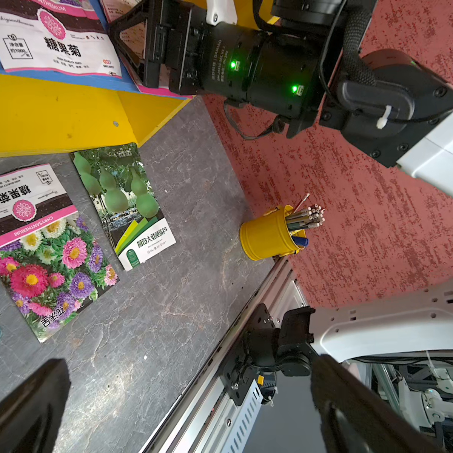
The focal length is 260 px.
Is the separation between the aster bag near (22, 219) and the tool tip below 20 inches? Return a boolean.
true
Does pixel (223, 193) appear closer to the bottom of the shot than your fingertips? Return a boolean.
false
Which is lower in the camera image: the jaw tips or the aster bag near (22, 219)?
the jaw tips
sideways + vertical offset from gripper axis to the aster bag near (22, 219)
7.5 inches to the left, then 1.5 inches down
